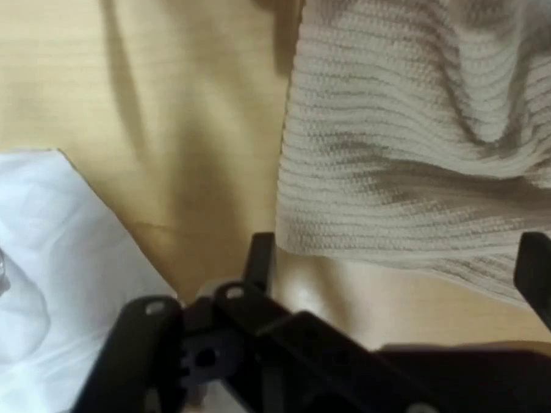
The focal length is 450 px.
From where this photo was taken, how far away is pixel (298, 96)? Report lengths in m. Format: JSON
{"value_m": 0.180}
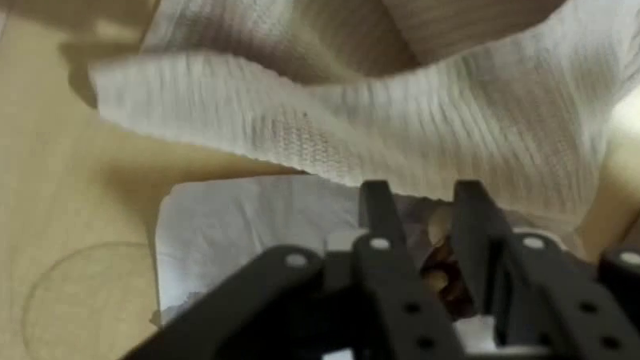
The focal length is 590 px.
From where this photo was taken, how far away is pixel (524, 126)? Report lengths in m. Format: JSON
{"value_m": 0.225}
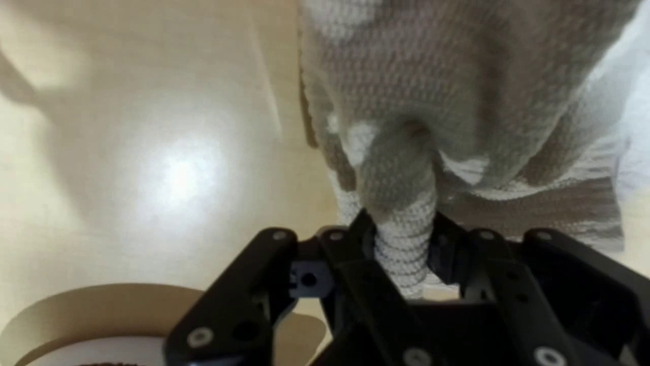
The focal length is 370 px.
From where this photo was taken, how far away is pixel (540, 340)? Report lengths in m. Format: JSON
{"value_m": 0.074}
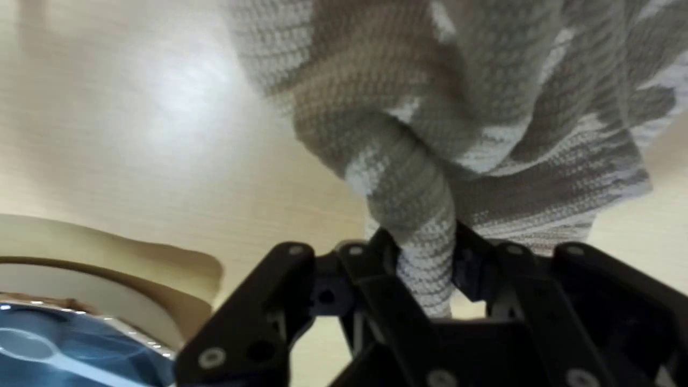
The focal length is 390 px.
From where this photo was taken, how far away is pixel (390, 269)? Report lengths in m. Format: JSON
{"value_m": 0.118}
